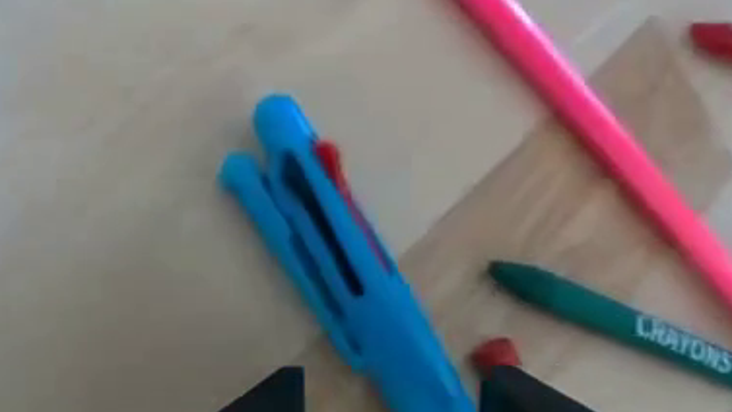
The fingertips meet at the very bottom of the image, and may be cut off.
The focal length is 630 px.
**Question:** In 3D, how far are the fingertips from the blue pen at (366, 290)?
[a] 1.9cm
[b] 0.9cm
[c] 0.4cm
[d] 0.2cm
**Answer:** a

